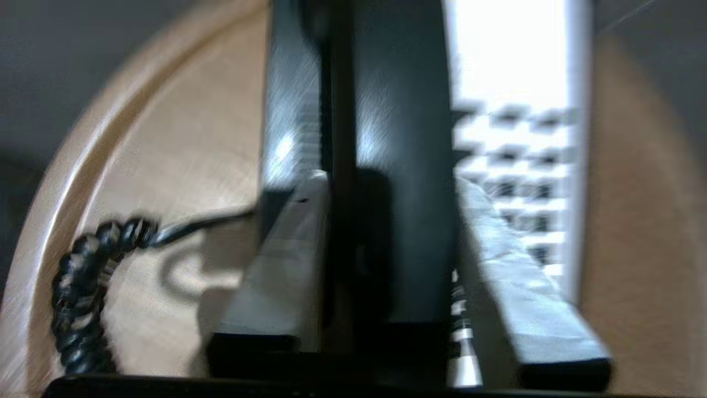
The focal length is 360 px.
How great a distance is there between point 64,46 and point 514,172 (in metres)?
0.246

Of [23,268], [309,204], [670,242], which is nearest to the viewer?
[309,204]

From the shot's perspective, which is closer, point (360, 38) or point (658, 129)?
point (360, 38)

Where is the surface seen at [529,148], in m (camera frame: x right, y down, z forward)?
(0.083, -0.025, 0.174)

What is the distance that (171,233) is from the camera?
0.572 feet

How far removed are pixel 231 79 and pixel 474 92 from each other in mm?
122

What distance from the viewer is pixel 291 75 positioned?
12.2cm

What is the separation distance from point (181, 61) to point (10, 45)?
9.6 centimetres

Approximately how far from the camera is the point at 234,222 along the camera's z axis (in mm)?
182

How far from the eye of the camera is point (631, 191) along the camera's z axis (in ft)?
0.811

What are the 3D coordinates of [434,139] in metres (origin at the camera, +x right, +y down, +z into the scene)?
(0.021, -0.016, 0.098)

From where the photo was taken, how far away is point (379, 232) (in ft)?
0.302

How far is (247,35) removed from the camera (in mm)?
188

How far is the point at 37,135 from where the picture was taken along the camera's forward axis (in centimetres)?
18.8

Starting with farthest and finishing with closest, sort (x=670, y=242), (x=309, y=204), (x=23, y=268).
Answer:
1. (x=670, y=242)
2. (x=23, y=268)
3. (x=309, y=204)

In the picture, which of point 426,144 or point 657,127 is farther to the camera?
point 657,127

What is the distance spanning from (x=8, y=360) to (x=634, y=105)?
37.7cm

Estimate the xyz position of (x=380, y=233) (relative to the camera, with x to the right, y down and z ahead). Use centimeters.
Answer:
(0.6, 0.9, 9.2)

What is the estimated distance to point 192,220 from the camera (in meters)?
0.178

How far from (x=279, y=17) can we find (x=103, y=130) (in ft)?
0.366

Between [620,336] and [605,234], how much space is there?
2.60 inches

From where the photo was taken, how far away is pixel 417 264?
0.302ft

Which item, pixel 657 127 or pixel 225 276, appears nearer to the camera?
pixel 225 276
